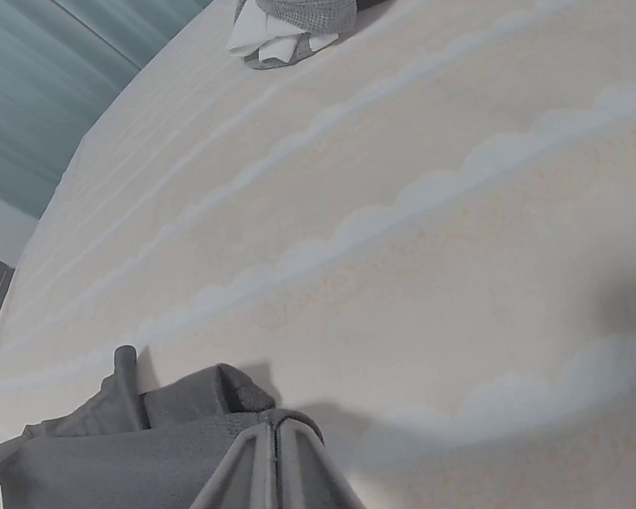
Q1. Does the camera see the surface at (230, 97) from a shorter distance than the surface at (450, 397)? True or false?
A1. False

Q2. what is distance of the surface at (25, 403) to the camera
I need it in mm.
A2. 262 millimetres

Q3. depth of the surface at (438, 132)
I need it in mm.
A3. 128 millimetres

